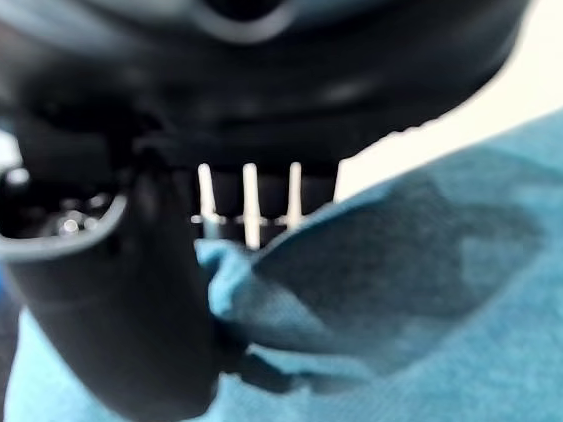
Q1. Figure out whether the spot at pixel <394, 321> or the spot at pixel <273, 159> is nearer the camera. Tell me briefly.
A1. The spot at pixel <273, 159>.

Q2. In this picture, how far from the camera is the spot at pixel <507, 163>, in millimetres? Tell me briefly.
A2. Approximately 112 millimetres.

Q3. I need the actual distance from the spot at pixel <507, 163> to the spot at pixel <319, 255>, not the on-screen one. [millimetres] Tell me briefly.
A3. Around 74 millimetres, point to point.

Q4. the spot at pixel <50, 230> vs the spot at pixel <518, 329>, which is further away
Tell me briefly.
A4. The spot at pixel <518, 329>, I'd say.

